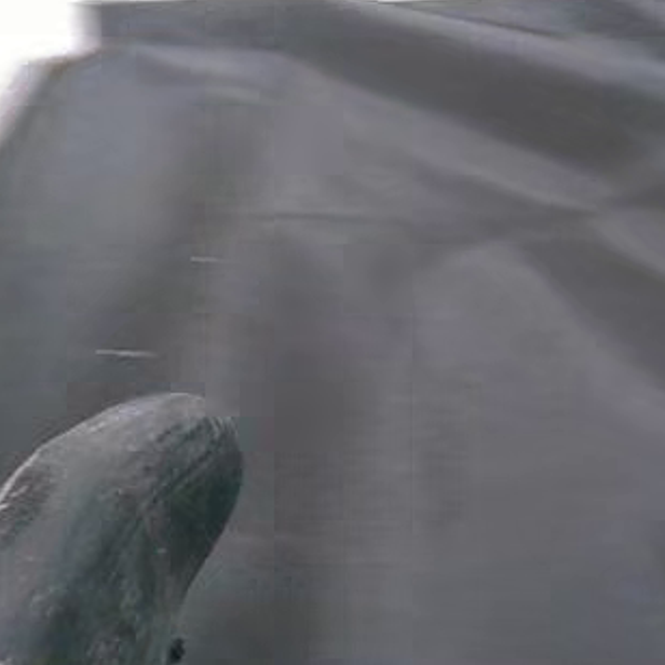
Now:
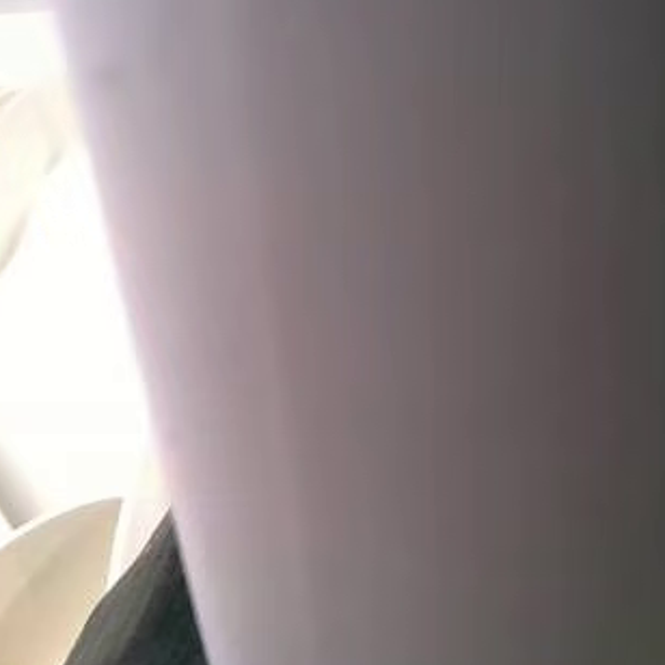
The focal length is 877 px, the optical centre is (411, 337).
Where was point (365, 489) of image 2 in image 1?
out of view
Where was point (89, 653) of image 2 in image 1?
out of view
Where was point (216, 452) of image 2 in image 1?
out of view
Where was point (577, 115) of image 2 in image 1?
out of view
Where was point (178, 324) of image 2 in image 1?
out of view
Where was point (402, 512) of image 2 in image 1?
out of view
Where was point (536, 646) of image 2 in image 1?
out of view
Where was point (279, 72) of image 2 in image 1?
out of view
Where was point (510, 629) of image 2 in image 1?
out of view
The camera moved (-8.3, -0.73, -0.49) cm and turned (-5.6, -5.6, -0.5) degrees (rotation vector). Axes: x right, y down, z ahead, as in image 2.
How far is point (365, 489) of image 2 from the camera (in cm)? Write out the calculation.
In image 1: out of view, so can't triangulate
Depth ~ 6.1 cm
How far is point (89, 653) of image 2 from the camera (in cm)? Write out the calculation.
In image 1: out of view, so can't triangulate
Depth ~ 6.9 cm
